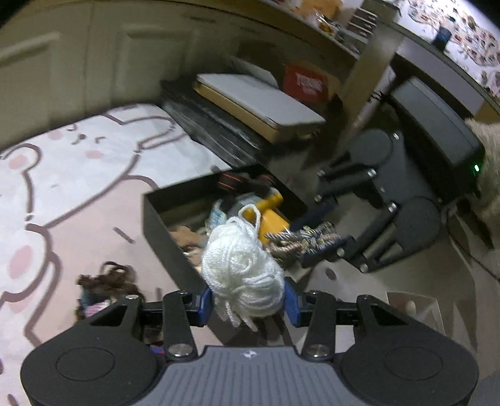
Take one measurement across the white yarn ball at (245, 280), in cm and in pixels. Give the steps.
Actual span ≈ 6.2 cm
Edge pixels: (223, 224), (260, 317)
Span in the image = √((260 - 223)² + (317 - 224)²) = 100 px
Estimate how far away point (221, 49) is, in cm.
52.9
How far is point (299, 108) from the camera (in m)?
0.461
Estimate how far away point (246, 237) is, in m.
0.141
